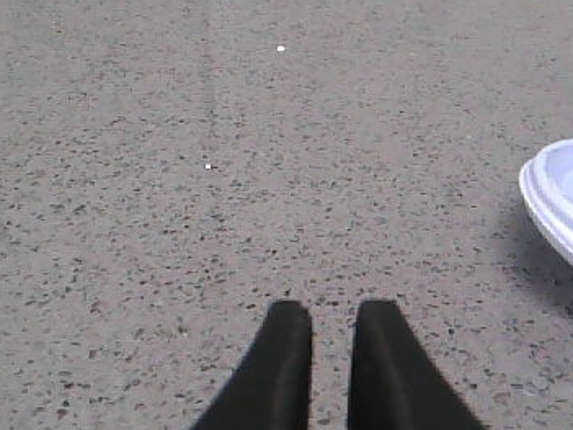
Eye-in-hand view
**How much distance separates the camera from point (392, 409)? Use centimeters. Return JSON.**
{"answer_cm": 8.6}

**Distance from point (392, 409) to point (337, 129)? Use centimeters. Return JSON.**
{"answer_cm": 27.3}

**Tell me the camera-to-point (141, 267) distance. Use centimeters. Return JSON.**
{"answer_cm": 26.8}

